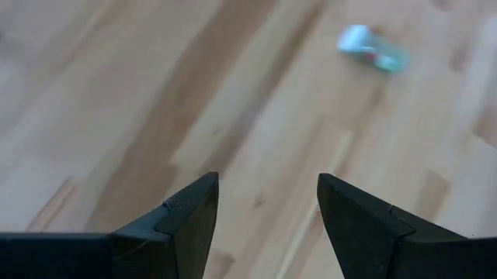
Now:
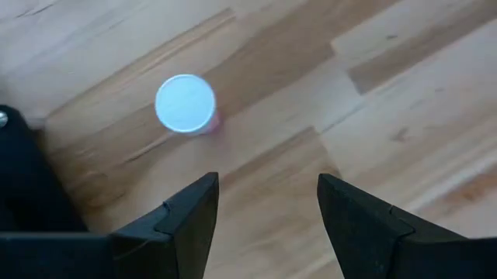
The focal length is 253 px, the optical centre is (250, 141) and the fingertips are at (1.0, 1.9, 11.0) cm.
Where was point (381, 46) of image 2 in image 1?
[211, 142]
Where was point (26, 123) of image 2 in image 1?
out of view
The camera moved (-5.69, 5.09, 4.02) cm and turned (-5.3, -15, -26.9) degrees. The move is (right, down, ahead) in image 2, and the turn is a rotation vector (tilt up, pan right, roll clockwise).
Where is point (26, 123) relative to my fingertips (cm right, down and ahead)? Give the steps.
Match in image 1: out of view, so can't triangulate
Depth ≈ 15.5 cm
Right of the camera ≈ -14.0 cm
Down from the camera ≈ -1.1 cm
From the fingertips = (right, down, depth) - fingertips = (-14.0, -1.1, 15.5) - (1.0, 1.9, 11.0) = (-15.0, -3.0, 4.5) cm
Would closing now pinch that exact spot? no
